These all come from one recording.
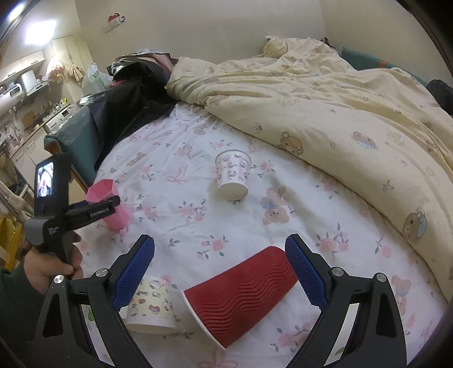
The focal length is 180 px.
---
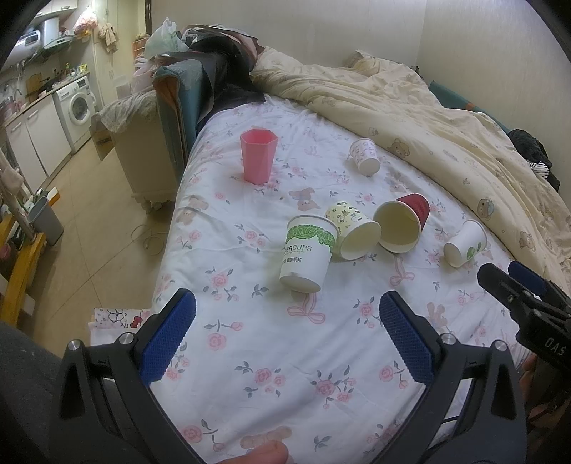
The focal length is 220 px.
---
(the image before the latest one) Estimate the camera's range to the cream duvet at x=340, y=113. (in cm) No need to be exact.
30
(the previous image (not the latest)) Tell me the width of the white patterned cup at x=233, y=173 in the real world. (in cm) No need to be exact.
6
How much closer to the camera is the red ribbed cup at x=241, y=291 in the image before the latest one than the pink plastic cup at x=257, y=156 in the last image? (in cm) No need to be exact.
23
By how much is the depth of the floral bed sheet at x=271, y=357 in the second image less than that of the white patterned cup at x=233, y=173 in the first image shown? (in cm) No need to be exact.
7
